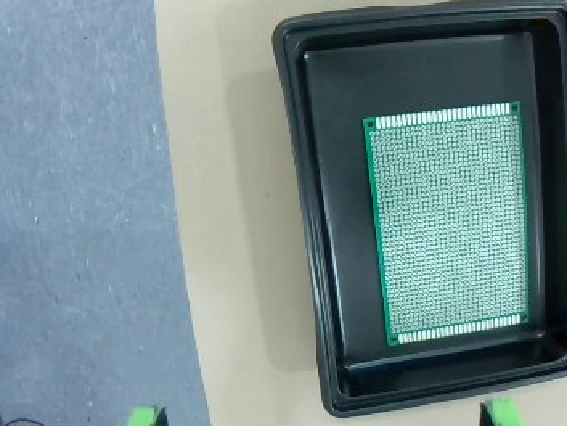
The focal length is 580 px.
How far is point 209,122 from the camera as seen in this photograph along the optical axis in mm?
276

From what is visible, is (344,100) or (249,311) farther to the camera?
(249,311)

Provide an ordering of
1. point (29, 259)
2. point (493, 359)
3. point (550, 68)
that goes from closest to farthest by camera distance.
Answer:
point (550, 68) < point (493, 359) < point (29, 259)

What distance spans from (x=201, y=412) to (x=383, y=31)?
1217 millimetres

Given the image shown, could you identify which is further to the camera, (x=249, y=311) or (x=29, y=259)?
(x=29, y=259)

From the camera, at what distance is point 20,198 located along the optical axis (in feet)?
3.923

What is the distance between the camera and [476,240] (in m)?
0.286

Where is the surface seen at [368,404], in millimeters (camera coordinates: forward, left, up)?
(279, -42, -97)

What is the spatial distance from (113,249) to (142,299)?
127mm

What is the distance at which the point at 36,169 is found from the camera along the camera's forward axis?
1.182 meters

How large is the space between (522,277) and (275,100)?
16.0cm

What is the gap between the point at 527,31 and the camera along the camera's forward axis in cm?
25.3

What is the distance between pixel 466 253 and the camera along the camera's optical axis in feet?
0.944

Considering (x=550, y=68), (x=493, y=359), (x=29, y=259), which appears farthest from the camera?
(x=29, y=259)

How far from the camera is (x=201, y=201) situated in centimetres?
28.5

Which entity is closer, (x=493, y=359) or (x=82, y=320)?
(x=493, y=359)

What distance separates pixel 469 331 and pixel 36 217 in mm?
1119

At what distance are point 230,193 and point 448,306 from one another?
12.8 cm

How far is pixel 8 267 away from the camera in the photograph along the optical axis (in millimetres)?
1235

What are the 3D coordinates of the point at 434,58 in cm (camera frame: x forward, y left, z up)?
(26.5, -7.2, 7.5)

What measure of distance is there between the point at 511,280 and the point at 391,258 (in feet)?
0.225

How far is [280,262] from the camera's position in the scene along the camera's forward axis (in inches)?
11.49

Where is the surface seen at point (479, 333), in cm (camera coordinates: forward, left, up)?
(29.7, -10.6, -6.5)
